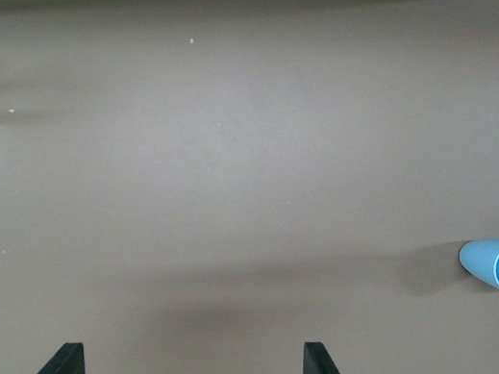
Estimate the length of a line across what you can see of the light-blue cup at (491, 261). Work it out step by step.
Real size ≈ 7.1 cm
Endpoints: (491, 239), (491, 285)
Apparent size = 285 - 239 = 46 px
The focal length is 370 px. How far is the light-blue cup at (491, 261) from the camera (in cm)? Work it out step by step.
Depth = focal length · real size / apparent size = 370 · 7.1 / 46 = 57.1 cm
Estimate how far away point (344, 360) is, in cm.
64.3
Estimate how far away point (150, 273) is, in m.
0.644
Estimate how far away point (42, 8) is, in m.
0.617
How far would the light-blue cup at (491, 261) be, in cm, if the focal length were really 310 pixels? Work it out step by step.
Depth = focal length · real size / apparent size = 310 · 7.1 / 46 = 47.8 cm
